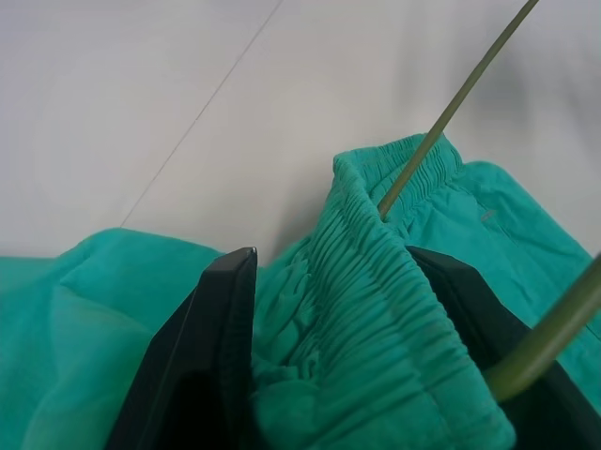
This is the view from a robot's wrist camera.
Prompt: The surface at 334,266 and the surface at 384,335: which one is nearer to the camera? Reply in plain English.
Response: The surface at 384,335 sits closer.

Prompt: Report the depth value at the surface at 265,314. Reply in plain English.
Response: I'd estimate 99mm.

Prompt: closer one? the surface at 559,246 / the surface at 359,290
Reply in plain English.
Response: I'd say the surface at 359,290.

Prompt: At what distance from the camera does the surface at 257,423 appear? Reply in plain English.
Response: 65mm from the camera.

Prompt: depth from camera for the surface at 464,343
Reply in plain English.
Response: Approximately 61mm.

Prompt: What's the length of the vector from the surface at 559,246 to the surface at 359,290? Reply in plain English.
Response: Estimated: 172mm.

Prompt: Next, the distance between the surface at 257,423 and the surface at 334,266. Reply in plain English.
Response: The distance is about 35mm.

